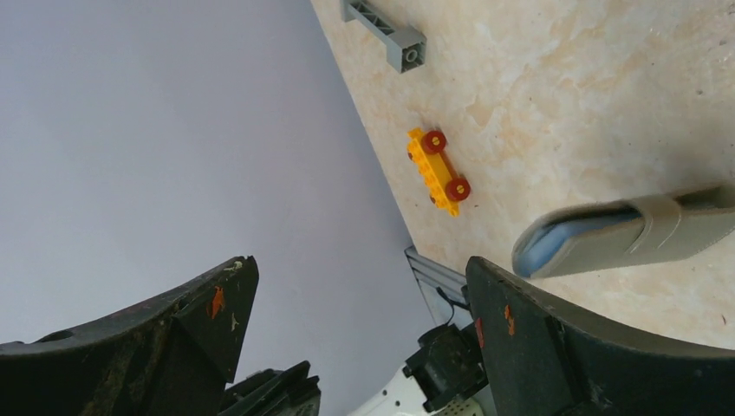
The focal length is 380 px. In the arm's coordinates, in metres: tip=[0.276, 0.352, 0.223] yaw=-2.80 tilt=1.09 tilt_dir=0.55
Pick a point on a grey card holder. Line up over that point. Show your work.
Grey card holder: at (674, 223)
Going straight down, the gripper lands at: (698, 92)
Gap right in the picture ≈ 0.048 m (measured in the arm's xy plane; from this camera angle, the point appears left of the landing spot)
Gap up in the picture ≈ -0.026 m
Picture right, in the arm's axes = (cos(yaw), sin(yaw)) = (cos(-2.80), sin(-2.80)) = (-0.942, -0.335)
Picture up, in the arm's axes = (-sin(yaw), cos(yaw)) = (0.335, -0.942)
Move = gap right · picture right + gap up · picture up = 0.048 · (-0.942, -0.335) + (-0.026) · (0.335, -0.942) = (-0.054, 0.008) m
Goal = tip + move = (0.276, 0.352) + (-0.054, 0.008) = (0.222, 0.360) m
Distance to move = √((-0.054)² + 0.008²) = 0.055 m
Lined up already (within 0.02 m)? 0.055 ≥ 0.02, so no
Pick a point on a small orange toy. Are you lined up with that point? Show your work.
Small orange toy: at (447, 185)
Going straight down, the gripper lands at: (698, 92)
Gap right in the picture ≈ -0.122 m
Gap up in the picture ≈ -0.236 m
Picture right, in the arm's axes = (cos(yaw), sin(yaw)) = (cos(-2.80), sin(-2.80)) = (-0.942, -0.335)
Picture up, in the arm's axes = (-sin(yaw), cos(yaw)) = (0.335, -0.942)
Move = gap right · picture right + gap up · picture up = -0.122 · (-0.942, -0.335) + (-0.236) · (0.335, -0.942) = (0.036, 0.263) m
Goal = tip + move = (0.276, 0.352) + (0.036, 0.263) = (0.312, 0.615) m
Distance to move = √(0.036² + 0.263²) = 0.265 m
Lined up (within 0.02 m)? 0.265 ≥ 0.02, so no
